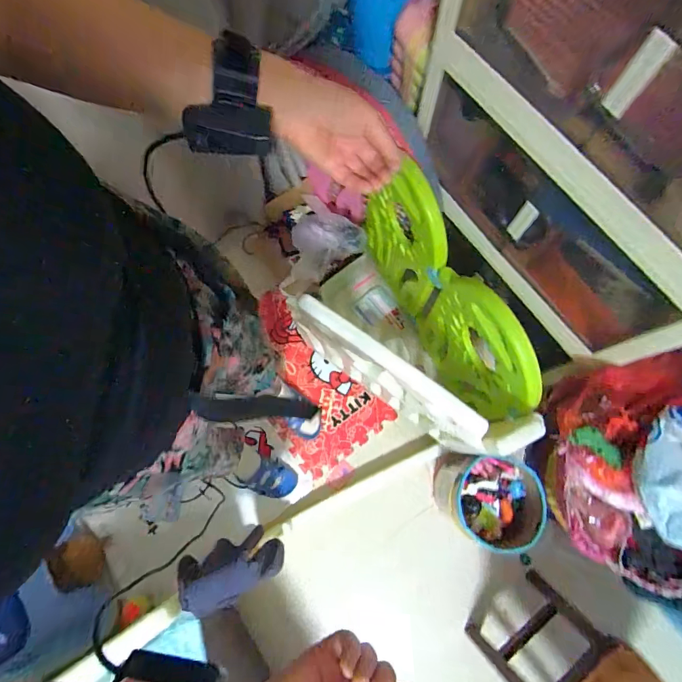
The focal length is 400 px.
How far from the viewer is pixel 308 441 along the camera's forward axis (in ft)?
4.194

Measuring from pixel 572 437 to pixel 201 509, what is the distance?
41.47 inches

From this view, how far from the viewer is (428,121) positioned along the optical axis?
3.013ft

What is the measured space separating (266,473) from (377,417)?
14.98 inches

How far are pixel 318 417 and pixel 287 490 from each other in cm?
23.4

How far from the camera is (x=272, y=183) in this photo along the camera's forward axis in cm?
122.6

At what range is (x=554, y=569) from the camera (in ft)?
4.578

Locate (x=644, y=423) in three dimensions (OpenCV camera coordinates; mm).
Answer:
(577, 157, 755)

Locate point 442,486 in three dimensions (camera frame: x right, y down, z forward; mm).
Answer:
(298, 424, 1175)

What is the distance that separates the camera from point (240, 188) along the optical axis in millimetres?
1247

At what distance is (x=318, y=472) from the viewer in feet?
4.159

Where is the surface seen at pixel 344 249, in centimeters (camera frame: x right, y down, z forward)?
(1.2, -28.3, 123.1)

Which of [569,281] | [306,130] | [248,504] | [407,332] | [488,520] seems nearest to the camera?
[306,130]

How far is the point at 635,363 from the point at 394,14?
92.0 cm

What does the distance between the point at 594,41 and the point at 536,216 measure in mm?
299

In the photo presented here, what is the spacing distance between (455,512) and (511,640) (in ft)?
1.278

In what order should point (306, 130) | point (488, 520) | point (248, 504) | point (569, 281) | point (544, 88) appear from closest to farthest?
point (306, 130)
point (544, 88)
point (569, 281)
point (488, 520)
point (248, 504)

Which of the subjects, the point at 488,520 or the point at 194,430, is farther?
the point at 488,520

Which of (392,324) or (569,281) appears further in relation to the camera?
(392,324)

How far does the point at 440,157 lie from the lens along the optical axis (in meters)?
0.962

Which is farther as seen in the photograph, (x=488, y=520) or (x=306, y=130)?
(x=488, y=520)

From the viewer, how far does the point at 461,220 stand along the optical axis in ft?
3.359

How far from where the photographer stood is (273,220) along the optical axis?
52.12 inches
